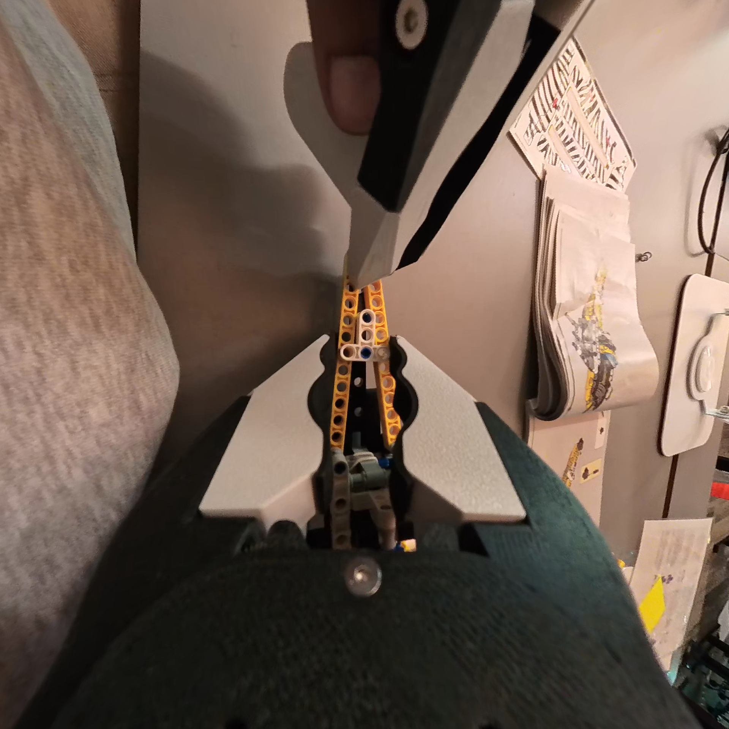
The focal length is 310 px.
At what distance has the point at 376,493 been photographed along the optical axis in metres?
0.126

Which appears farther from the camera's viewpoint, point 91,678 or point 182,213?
point 182,213

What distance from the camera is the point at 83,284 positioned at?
81 millimetres

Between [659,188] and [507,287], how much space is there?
0.243 meters

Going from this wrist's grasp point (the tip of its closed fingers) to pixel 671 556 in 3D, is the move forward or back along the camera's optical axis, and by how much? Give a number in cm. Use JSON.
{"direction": "forward", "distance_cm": 29.0}

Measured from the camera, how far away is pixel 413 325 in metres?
0.192

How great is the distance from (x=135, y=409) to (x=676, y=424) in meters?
0.555

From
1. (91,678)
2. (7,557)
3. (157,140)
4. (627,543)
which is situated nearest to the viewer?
(91,678)

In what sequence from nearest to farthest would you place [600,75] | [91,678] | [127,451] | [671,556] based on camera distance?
[91,678] → [127,451] → [600,75] → [671,556]

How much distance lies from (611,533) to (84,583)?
464 mm

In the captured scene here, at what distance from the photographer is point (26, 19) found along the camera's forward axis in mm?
90

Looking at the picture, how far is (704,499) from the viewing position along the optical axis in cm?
48.3

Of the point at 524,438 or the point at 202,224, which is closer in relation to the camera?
the point at 202,224

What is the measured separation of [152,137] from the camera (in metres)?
0.123

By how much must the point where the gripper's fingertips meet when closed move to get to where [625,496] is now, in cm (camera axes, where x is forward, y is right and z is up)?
(20.2, 30.2, -16.8)

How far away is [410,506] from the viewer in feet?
0.242

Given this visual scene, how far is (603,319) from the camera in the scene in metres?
0.263

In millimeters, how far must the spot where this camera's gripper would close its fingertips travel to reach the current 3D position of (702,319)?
489

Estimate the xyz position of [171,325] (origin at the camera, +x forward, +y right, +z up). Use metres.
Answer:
(0.133, -0.084, 0.017)

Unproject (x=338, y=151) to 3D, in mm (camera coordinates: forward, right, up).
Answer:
(92, -8, 64)

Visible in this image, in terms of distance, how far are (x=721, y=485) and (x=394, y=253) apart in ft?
10.388

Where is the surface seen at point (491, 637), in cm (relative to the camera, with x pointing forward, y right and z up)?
(4.3, 1.8, -3.9)

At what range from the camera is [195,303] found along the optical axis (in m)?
0.137

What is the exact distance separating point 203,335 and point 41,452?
0.072 m

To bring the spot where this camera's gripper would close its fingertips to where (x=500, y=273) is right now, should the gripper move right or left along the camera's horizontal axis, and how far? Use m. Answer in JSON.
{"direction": "right", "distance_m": 0.098}

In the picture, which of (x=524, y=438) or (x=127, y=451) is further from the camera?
(x=524, y=438)

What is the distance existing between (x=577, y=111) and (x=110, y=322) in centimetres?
33.8
